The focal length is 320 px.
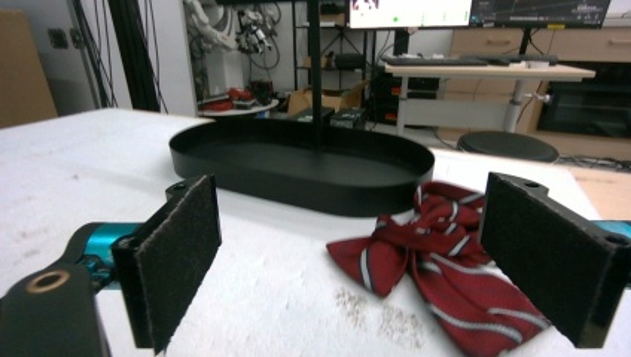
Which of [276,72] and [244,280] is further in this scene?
[276,72]

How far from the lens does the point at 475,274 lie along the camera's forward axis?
0.652 feet

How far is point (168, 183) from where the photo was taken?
0.329 m

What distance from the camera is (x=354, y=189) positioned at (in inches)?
10.07

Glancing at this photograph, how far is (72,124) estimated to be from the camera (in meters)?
0.551

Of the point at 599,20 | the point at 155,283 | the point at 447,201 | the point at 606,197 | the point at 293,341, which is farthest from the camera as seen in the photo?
the point at 599,20

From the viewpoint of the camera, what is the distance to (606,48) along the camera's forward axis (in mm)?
1872

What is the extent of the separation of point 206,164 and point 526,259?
0.919 feet

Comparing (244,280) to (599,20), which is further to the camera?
(599,20)

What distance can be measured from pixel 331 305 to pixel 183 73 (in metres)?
2.647

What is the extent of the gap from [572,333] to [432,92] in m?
2.569

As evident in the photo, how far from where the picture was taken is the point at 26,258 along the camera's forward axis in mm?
222

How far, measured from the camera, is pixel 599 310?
6.3 cm

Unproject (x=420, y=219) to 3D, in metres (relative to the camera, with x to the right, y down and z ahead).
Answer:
(0.076, 0.030, 0.234)

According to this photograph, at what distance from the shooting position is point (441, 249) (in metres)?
0.204

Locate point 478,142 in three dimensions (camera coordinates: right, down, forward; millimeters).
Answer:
(579, -128, 1143)

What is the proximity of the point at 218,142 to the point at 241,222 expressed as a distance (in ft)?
0.687
